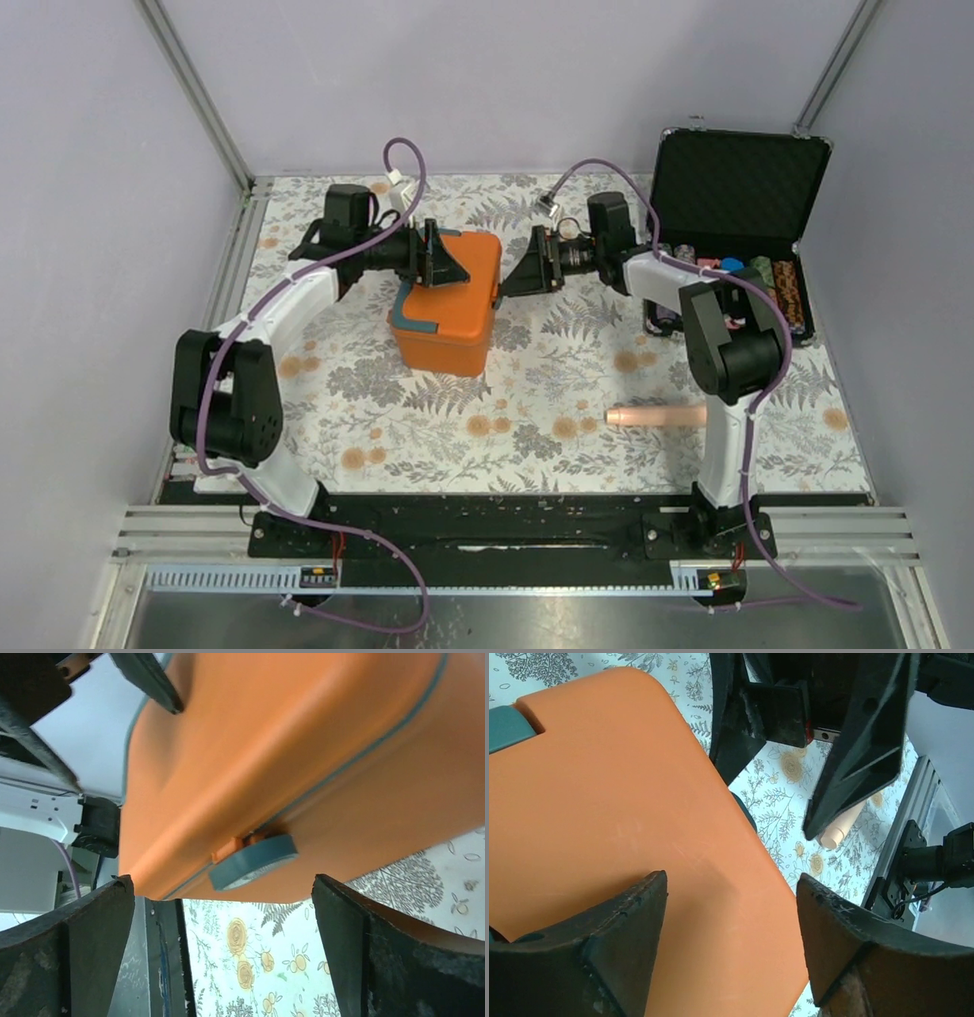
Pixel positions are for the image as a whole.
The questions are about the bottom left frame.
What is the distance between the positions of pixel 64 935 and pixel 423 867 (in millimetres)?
206

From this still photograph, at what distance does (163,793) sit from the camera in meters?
0.165

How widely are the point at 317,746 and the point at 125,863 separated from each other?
0.468ft

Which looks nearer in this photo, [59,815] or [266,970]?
[266,970]

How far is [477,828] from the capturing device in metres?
0.191

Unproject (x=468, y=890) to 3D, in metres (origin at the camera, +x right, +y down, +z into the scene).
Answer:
(0.126, 0.031, 0.189)

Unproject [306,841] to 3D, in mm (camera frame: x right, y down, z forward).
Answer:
(31, 3, 163)

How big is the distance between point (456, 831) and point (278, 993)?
0.197 m

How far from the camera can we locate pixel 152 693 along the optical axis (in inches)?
6.76

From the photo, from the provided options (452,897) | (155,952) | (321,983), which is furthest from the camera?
(155,952)

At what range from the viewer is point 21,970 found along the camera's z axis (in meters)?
0.064

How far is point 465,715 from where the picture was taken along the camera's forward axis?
0.353ft

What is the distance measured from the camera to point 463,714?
4.20 inches

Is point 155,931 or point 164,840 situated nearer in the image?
point 164,840

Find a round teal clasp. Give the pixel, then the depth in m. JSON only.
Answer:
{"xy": [253, 862], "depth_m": 0.136}

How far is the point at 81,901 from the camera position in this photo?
103 mm

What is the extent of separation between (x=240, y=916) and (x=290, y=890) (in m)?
0.129

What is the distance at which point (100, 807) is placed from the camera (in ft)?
1.734
